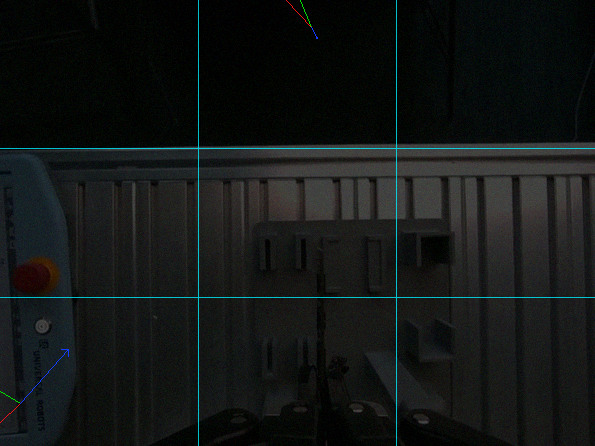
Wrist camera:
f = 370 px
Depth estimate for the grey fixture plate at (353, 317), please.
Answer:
About 15.4 inches
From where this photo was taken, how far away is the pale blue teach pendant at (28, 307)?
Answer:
About 14.2 inches
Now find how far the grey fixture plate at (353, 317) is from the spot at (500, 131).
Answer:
About 44.6 inches
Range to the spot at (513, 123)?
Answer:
About 48.7 inches
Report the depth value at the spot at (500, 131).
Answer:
About 48.6 inches
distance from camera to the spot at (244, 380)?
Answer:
About 15.6 inches
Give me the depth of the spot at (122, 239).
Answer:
About 15.6 inches
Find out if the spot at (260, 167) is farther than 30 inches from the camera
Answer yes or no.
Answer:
No
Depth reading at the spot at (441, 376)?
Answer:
About 15.5 inches
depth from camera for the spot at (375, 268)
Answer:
About 15.2 inches
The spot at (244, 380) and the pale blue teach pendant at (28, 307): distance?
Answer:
About 9.0 inches
